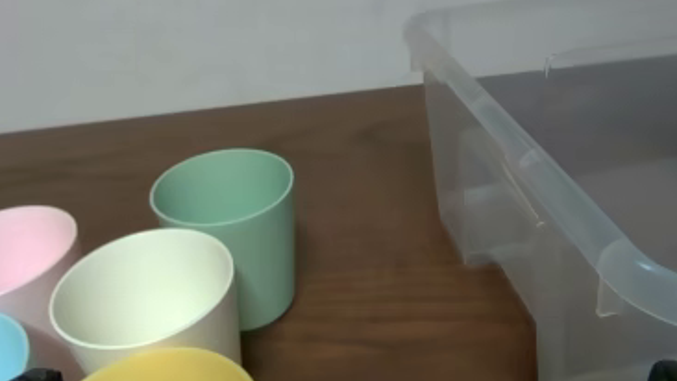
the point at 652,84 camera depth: 0.389 m.
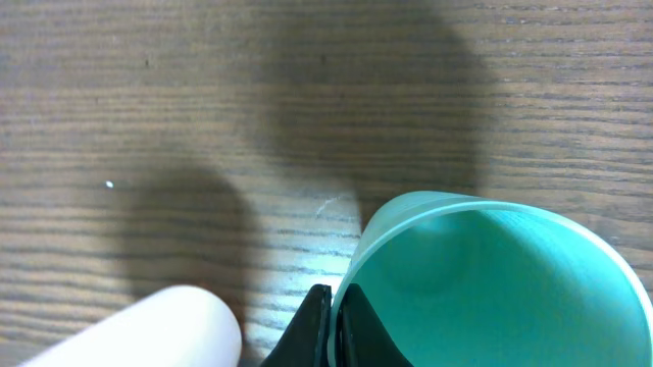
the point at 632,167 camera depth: 0.150 m.
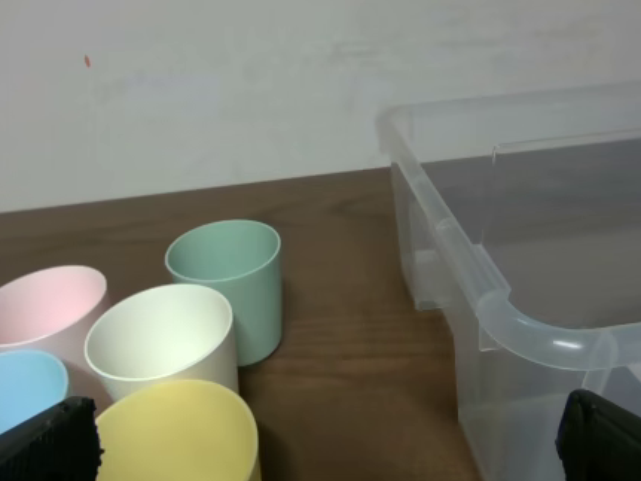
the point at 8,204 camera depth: 0.594 m.
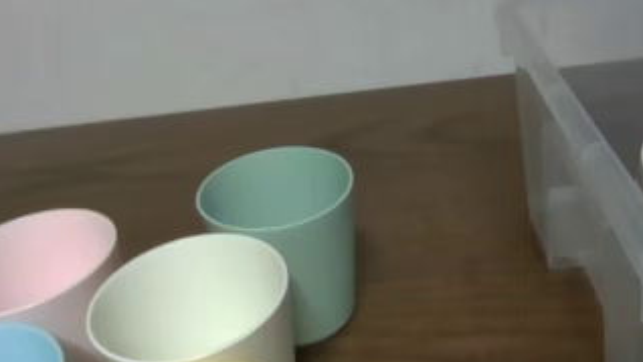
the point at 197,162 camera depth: 0.535 m.
